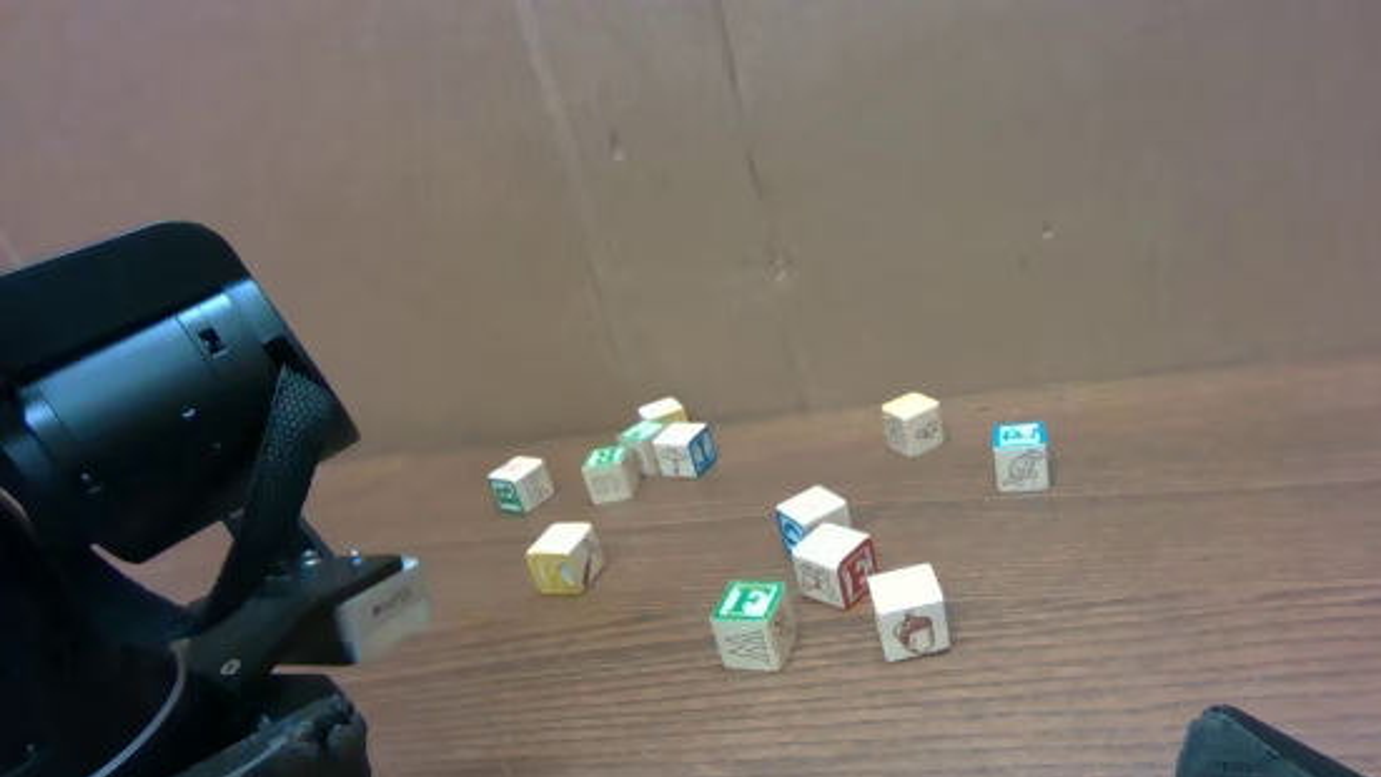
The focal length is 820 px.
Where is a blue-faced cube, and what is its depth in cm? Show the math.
Location: (1016, 437)
Endpoints: (1021, 422), (1021, 490)
Size in the image = 490 - 422 = 68 px
True size: about 4.0 cm
Distance = focal length * true size / size in the image = 820 * 4.0 / 68 = 48.2 cm
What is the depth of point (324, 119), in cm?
63.9
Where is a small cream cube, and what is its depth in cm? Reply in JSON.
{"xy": [916, 437], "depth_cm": 54.6}
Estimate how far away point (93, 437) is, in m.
0.175
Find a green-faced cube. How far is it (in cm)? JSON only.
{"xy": [520, 479], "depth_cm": 58.2}
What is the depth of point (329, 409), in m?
0.209
